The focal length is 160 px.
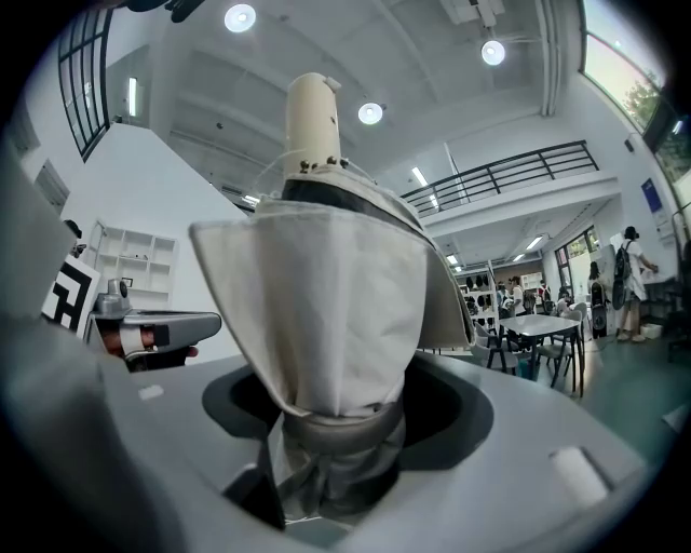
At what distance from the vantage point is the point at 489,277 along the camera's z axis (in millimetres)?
2532

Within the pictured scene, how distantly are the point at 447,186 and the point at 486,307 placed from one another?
2.717m

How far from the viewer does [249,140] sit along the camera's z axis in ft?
11.987

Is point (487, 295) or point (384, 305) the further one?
point (487, 295)

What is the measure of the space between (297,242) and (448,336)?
93 millimetres

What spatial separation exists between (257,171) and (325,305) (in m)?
6.736

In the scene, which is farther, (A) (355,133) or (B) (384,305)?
(A) (355,133)

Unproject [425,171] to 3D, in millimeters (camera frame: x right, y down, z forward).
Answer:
(2363, -3010, 4097)

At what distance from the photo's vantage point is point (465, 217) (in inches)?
102.61

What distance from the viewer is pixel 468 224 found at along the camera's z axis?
2.577m

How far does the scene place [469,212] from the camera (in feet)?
8.263

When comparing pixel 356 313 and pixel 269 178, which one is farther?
pixel 269 178

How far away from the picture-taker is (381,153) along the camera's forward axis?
3.937 m

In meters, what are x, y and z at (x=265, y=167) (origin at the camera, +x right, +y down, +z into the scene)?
(-2.829, -3.668, 4.793)

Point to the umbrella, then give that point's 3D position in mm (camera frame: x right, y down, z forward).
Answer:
[325, 304], at (-7, 11, 54)

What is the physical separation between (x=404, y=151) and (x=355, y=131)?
1.455 m

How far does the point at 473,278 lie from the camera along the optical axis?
2899 millimetres

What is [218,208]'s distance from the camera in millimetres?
1918
